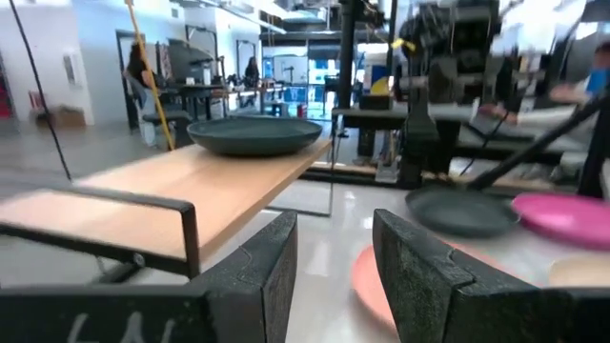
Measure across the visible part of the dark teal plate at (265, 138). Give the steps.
True size ≈ 16.5 cm
Opposite edges: (191, 136), (318, 136)
Size in the image = 318 - 191 = 127 px
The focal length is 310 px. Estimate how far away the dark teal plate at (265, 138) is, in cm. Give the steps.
Distance from the camera = focal length · true size / size in the image = 310 · 16.5 / 127 = 40.3 cm
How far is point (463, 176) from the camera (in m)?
0.806
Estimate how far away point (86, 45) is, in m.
4.478
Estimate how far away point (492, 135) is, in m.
0.958
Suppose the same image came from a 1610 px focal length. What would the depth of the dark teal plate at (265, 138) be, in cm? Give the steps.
Distance from the camera = focal length · true size / size in the image = 1610 · 16.5 / 127 = 209.2 cm
